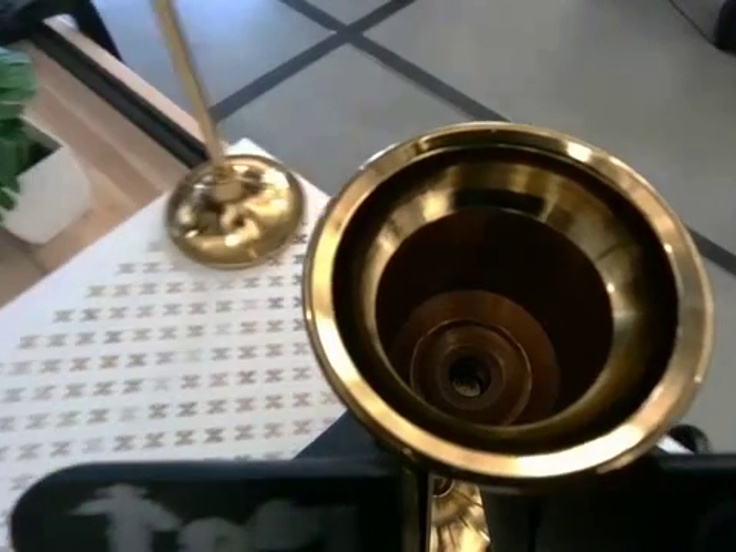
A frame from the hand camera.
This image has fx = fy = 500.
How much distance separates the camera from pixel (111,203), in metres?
Close to 0.438 metres.
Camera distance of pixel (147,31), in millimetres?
Maybe 1971 millimetres.
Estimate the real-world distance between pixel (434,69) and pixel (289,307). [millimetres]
That's roughly 1828 millimetres.
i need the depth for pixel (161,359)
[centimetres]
21.9 centimetres or so.
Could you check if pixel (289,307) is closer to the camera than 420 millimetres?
Yes.
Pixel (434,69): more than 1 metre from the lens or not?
Yes.
